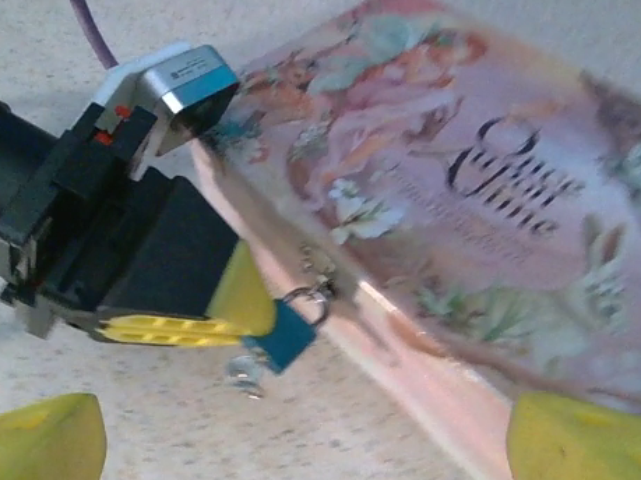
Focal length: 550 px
Of the surface at (602, 338) and the surface at (387, 458), the one nearer the lens is the surface at (602, 338).
In this photo, of the surface at (189, 170) and the surface at (175, 69), the one closer to the camera is the surface at (175, 69).
Of the surface at (362, 448) and the surface at (506, 476), the one nearer the lens is the surface at (506, 476).
The range from the camera to the surface at (293, 325) is 23.0 cm.
Between the surface at (506, 476) and the surface at (602, 338), the distance is 7.1 cm.
